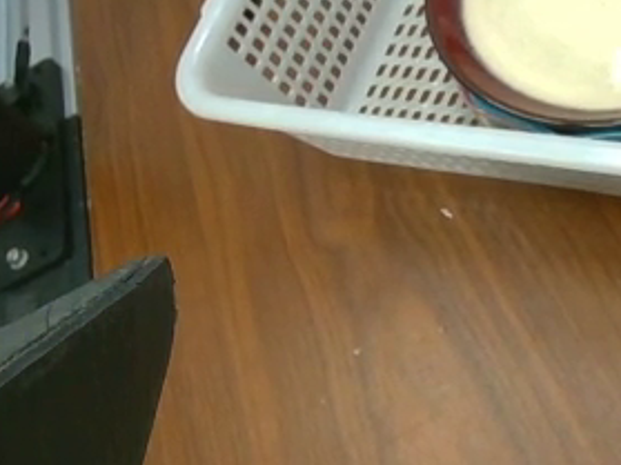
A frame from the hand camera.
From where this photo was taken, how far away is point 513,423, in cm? Approximately 40.2 centimeters.
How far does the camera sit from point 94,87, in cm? It's roughly 68.2 centimeters from the lens.
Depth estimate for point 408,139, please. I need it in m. I'd say 0.378 meters.
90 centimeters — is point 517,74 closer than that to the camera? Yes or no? yes
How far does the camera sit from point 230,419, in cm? Somewhere near 48.2 centimeters.
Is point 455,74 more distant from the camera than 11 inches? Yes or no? yes
